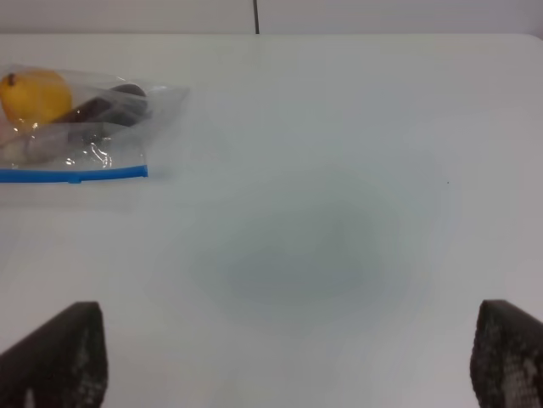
Robot, how far forward along the tool axis is the blue strip at x=8, y=174 from your fingertips? Use a full sentence.
Answer: The gripper's remaining advance to be level with the blue strip at x=8, y=174 is 33.4 cm.
Test item: indicate whether the blue strip at x=8, y=174 is located left or right of the gripper. Use a full sentence.
Answer: To center on the blue strip at x=8, y=174, the arm must translate left.
